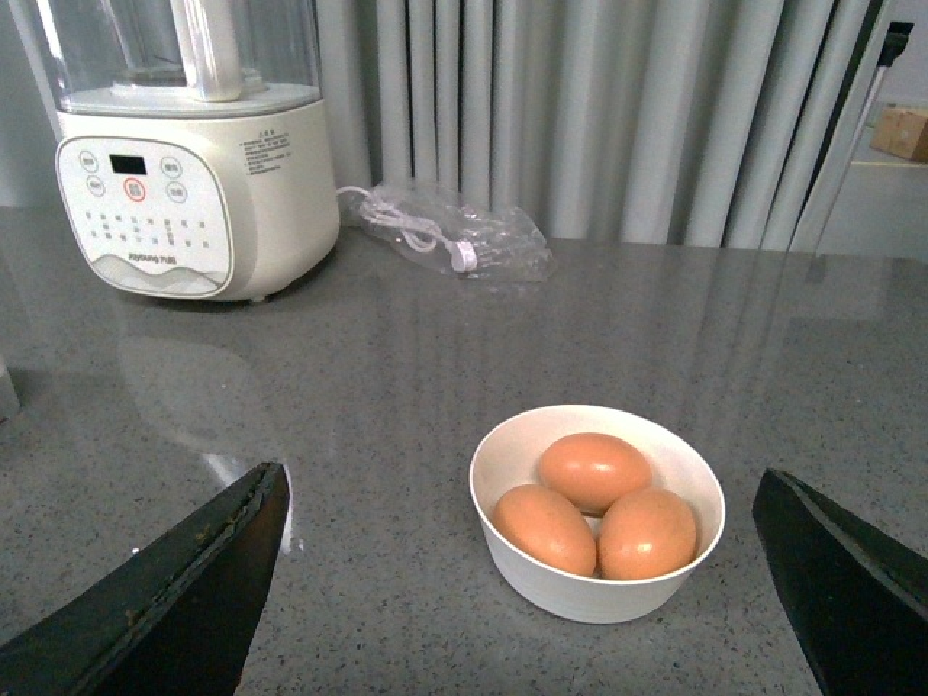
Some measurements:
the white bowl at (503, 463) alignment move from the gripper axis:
1.2 centimetres to the right, then 13.1 centimetres down
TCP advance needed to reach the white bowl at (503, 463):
15.8 centimetres
